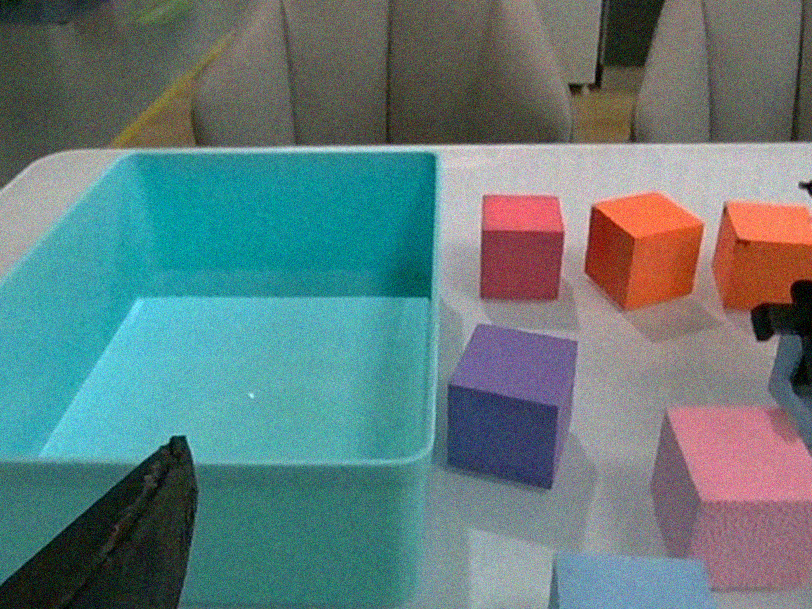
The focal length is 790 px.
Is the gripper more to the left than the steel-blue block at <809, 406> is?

yes

